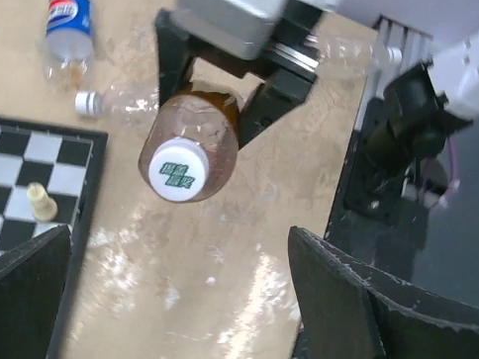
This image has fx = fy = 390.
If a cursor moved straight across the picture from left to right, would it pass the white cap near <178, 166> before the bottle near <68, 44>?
no
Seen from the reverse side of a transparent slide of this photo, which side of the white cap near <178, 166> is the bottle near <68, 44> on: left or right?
right
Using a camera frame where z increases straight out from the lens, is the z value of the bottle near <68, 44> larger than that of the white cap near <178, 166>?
yes
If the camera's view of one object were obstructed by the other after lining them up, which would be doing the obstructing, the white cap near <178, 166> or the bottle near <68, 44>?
the white cap
